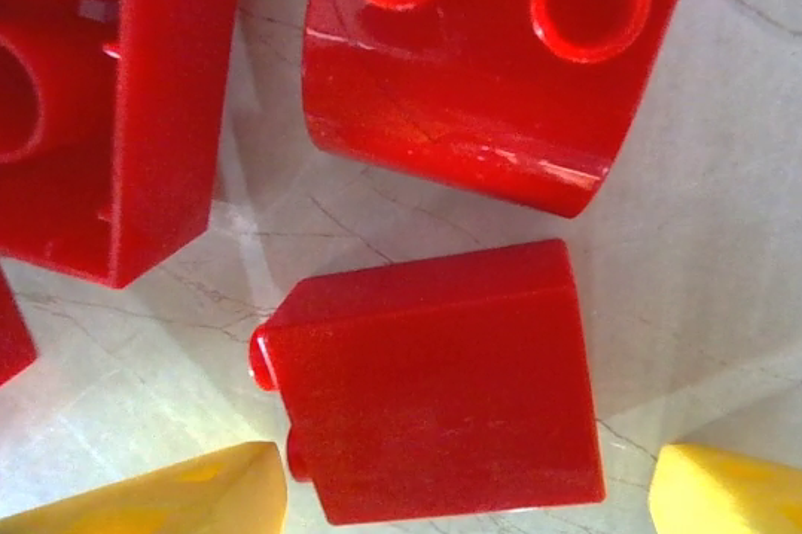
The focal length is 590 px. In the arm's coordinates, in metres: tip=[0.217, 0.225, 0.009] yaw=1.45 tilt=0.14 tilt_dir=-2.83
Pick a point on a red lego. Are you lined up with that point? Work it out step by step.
Red lego: pixel (432, 378)
Where the gripper would land: (469, 470)
Error right in the picture ≈ -0.004 m
Error up in the picture ≈ 0.027 m
Picture right, in the arm's axes = (cos(yaw), sin(yaw)) = (cos(1.45), sin(1.45)) = (0.121, 0.993)
Picture up, in the arm's axes = (-sin(yaw), cos(yaw)) = (-0.993, 0.121)
Move = error right × picture right + error up × picture up = -0.004 × (0.121, 0.993) + 0.027 × (-0.993, 0.121) = (-0.027, -0.001) m
New position = tip + move = (0.217, 0.225) + (-0.027, -0.001) = (0.190, 0.224) m
Length of the move = √((-0.027)² + (-0.001)²) = 0.027 m
Lined up (within 0.02 m)? 0.027 ≥ 0.02, so no
